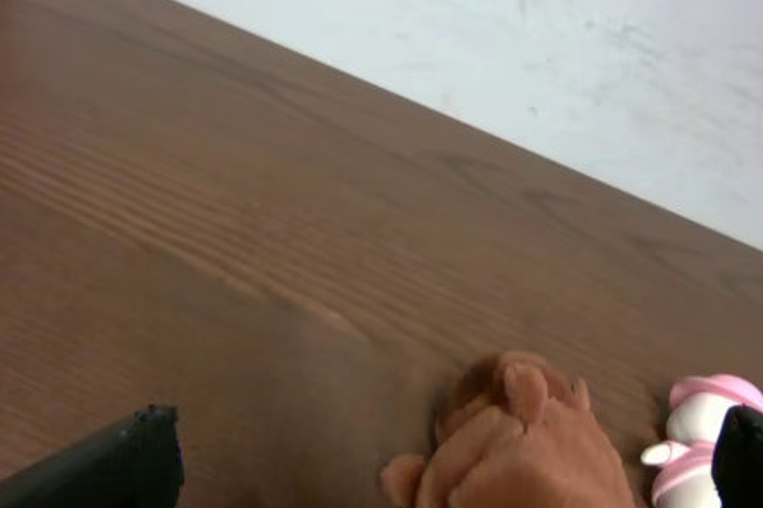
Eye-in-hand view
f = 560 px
The approach depth from the fingertips to the plush at x=517, y=486 is about 5.6 cm.
In this image, the plush at x=517, y=486 sits on the gripper's right.
To line up on the plush at x=517, y=486, the camera view shows the gripper should go down.
